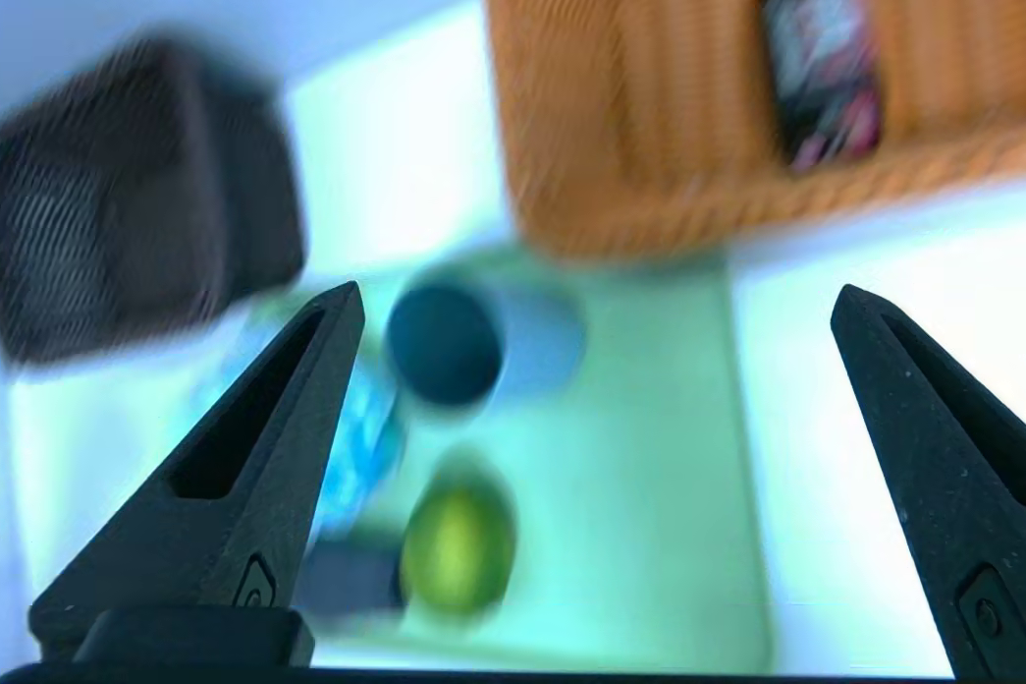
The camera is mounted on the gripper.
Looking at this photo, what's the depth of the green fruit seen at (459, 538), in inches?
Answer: 14.2 in
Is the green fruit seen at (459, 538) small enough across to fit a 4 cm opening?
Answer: no
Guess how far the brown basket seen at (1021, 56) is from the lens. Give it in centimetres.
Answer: 27.6 cm
